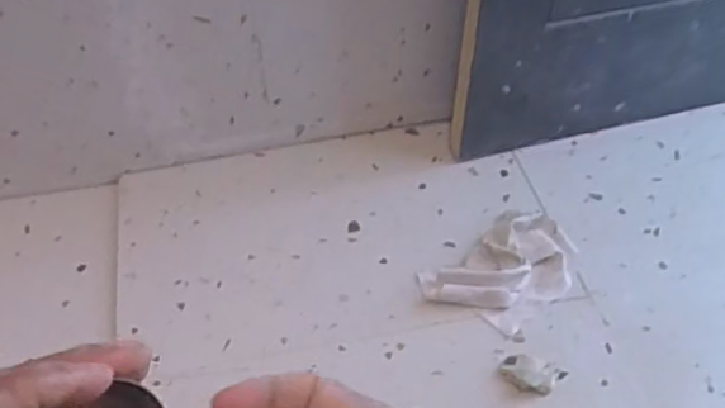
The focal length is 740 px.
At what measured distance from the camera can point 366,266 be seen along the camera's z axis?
980 mm

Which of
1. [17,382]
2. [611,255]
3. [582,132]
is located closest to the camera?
[17,382]

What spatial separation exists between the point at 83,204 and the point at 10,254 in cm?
11.9

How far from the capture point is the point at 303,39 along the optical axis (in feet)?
3.35

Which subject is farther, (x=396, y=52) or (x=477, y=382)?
(x=396, y=52)

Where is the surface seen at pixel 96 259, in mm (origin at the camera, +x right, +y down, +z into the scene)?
(-362, 75, 1006)

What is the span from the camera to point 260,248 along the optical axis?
1007 millimetres

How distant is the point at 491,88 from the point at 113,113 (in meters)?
0.53

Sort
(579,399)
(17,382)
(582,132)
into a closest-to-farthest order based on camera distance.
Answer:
(17,382)
(579,399)
(582,132)

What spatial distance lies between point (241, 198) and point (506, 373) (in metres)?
0.46

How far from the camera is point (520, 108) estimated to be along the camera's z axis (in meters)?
1.06

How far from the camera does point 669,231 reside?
1.02m

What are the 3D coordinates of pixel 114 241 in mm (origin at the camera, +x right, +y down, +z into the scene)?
(-343, 52, 1021)

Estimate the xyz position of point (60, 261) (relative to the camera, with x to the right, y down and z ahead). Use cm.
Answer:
(-41.2, 7.9, 100.5)

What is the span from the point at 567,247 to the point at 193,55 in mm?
565

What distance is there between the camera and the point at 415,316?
916 millimetres

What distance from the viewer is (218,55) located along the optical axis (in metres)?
1.00

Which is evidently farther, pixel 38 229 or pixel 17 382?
pixel 38 229

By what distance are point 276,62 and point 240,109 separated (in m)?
0.09

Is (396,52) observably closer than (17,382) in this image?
No

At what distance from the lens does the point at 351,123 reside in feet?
3.76

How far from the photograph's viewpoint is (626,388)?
856 millimetres

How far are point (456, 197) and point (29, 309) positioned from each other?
1.952 feet
